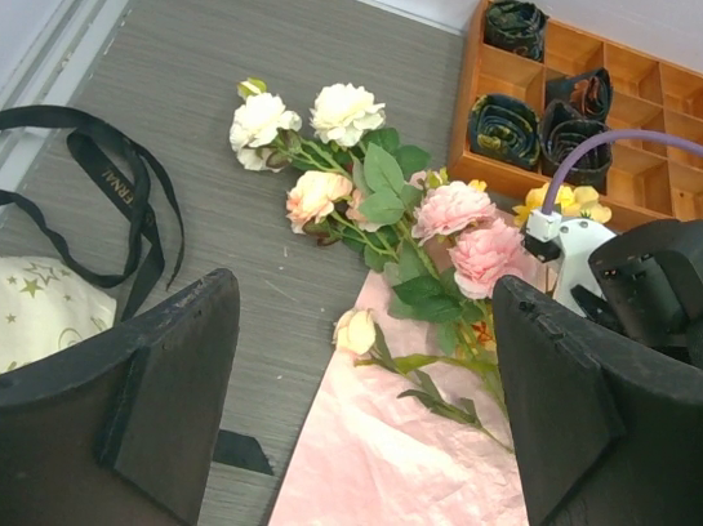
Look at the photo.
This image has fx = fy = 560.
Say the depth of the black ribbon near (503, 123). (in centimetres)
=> about 62.4 cm
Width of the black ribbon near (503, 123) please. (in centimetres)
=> about 8.2 cm
